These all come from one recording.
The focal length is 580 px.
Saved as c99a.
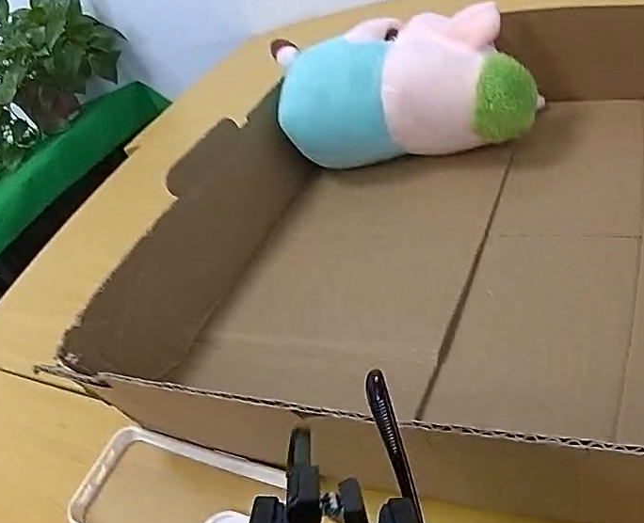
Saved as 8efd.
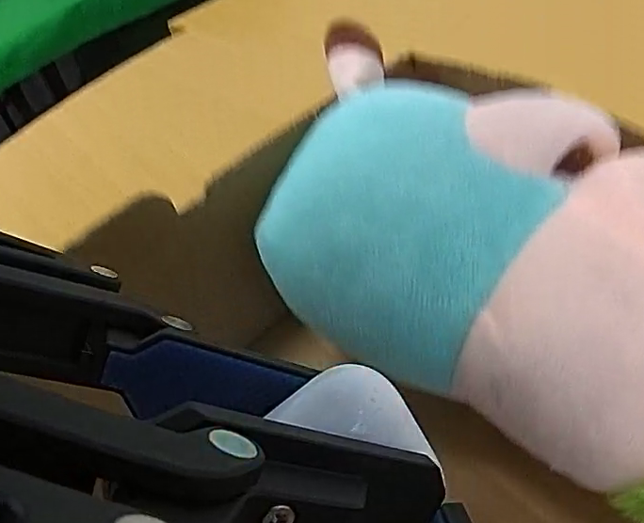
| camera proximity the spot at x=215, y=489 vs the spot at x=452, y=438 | the spot at x=215, y=489 |
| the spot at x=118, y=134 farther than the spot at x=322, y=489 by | 32.3cm |
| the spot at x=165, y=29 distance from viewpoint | 97.0cm |
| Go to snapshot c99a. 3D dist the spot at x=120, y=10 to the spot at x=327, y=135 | 95.4cm |
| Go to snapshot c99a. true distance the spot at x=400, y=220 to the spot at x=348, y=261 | 4.3cm |
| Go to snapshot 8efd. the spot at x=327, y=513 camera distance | 8.2cm |
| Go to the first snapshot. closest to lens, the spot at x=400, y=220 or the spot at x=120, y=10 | the spot at x=400, y=220 |
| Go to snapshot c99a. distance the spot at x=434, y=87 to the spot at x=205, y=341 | 21.5cm |
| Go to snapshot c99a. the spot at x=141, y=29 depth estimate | 113.3cm |
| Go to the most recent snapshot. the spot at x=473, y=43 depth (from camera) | 40.6cm |
